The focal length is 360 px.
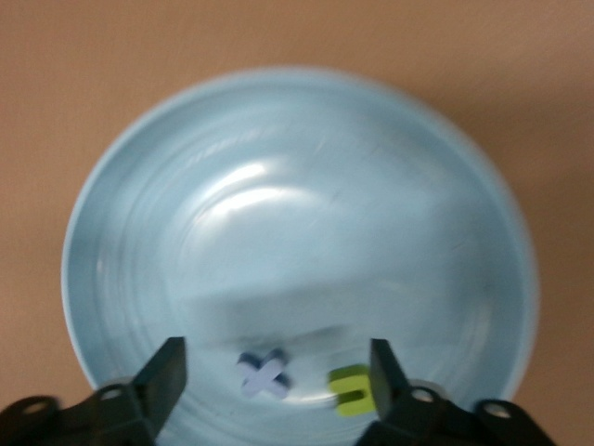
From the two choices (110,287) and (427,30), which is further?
(110,287)

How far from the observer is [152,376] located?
0.395ft

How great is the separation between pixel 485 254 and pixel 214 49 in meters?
0.143

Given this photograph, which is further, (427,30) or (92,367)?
(92,367)

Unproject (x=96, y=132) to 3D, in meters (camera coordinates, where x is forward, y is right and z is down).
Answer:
(0.166, -0.095, -0.044)

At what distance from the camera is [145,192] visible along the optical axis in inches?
6.36

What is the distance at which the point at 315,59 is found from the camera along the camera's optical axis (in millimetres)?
150

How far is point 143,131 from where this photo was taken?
0.140 metres

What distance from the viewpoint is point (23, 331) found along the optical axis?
197 mm

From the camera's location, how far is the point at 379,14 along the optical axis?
0.144m

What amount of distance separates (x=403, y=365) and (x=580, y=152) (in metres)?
0.121

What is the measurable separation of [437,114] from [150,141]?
0.391ft

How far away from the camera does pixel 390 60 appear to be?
0.483 ft

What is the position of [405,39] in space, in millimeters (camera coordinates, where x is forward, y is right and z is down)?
(145, 43, -76)

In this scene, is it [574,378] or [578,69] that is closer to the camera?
[578,69]

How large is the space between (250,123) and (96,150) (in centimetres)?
7.8

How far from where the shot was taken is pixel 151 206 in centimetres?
16.5

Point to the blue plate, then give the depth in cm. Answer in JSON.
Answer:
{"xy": [297, 186], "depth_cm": 15.9}

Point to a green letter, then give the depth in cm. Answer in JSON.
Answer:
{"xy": [351, 390], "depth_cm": 17.2}
